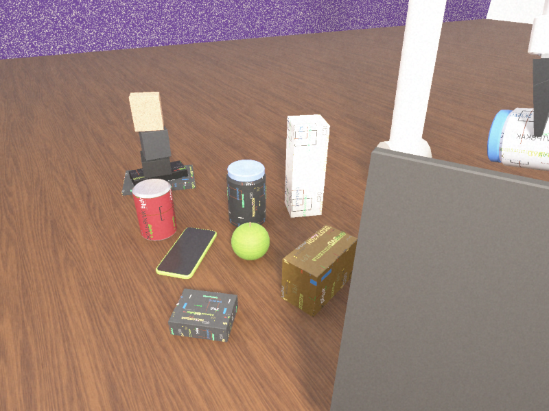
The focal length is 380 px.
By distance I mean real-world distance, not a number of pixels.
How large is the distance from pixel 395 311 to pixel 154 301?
19.03 inches

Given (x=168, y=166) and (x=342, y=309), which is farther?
(x=168, y=166)

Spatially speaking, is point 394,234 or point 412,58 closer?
point 394,234

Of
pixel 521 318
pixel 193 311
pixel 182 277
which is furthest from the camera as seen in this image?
pixel 182 277

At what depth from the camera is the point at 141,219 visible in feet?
2.506

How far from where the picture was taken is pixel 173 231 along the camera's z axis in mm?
799

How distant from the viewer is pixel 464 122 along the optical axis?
1.428 meters

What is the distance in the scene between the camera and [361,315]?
0.286 meters

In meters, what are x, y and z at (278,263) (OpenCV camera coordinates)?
(0.007, 0.111, 0.735)

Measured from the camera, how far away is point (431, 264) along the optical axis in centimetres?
23.8

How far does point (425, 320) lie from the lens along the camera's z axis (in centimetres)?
26.1

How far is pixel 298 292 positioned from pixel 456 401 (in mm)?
351

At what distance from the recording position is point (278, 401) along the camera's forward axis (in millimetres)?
502

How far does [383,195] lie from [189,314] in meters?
0.439

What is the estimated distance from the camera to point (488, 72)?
211.6 centimetres

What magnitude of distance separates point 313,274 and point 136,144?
33.70 inches

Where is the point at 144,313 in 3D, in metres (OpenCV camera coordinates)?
(-0.212, 0.176, 0.625)
